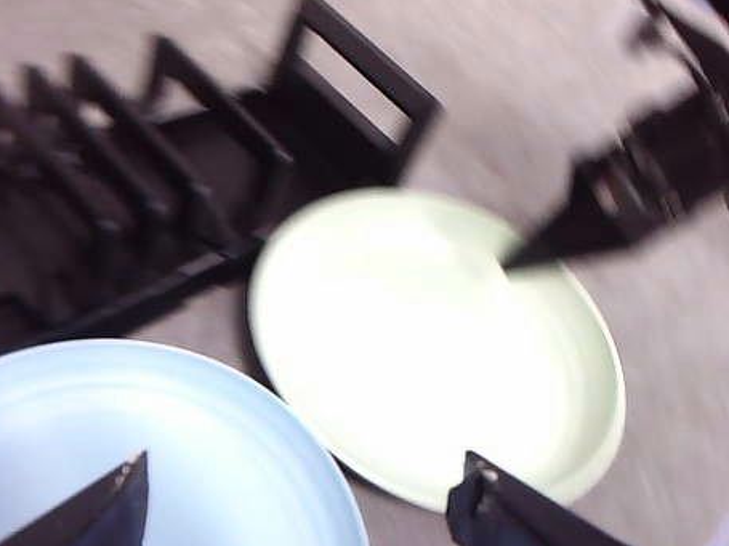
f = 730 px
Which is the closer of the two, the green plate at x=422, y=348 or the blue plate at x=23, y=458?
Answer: the blue plate
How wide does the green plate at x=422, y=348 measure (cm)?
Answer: ~20.6 cm
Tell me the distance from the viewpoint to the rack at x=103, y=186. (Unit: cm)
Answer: ~31.5 cm
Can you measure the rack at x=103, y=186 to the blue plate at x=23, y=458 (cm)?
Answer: ~12.0 cm
